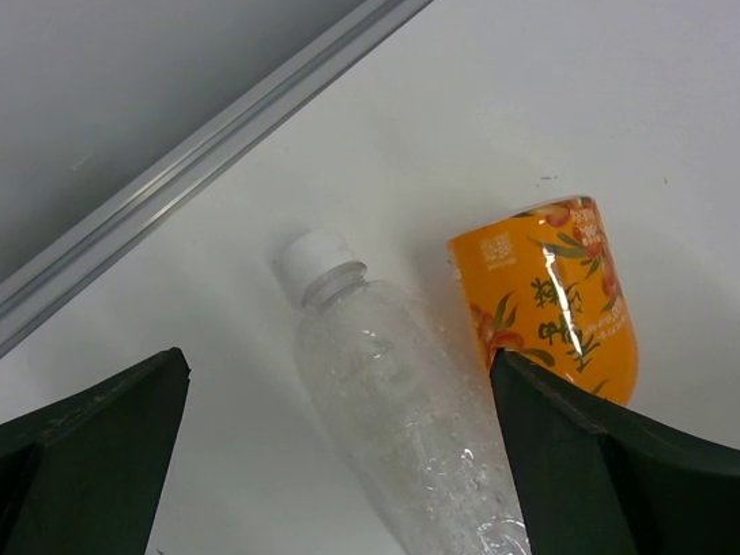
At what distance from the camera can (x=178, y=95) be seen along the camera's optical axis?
372 mm

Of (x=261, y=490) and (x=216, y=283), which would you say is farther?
(x=216, y=283)

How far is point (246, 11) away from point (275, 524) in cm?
32.3

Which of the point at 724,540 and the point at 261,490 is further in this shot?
the point at 261,490

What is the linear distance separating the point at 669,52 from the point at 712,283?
0.467ft

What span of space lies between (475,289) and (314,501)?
119 mm

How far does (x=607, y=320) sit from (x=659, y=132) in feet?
0.514

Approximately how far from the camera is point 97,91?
0.326 meters

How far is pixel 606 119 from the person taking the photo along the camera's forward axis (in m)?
0.302

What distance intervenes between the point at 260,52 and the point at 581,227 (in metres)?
0.293

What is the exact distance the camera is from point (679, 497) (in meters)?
0.064

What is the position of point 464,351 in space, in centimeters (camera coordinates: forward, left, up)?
(20.8, -3.7, -2.9)

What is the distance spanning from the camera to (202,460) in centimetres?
24.0

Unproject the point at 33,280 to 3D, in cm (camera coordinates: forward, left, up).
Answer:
(28.7, 18.5, -0.2)

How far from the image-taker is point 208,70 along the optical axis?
37.6 centimetres

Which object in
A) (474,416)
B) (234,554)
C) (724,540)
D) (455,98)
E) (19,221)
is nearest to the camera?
(724,540)

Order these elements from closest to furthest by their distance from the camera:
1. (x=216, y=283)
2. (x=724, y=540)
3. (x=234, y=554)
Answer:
(x=724, y=540) < (x=234, y=554) < (x=216, y=283)

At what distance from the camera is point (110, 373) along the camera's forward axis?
25.2 centimetres

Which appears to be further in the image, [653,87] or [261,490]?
[653,87]

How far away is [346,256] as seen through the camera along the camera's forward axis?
0.743ft

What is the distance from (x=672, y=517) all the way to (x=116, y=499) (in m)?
0.099

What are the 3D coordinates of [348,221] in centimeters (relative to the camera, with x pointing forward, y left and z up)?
(28.0, 1.1, 2.9)

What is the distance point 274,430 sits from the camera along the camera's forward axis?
245mm
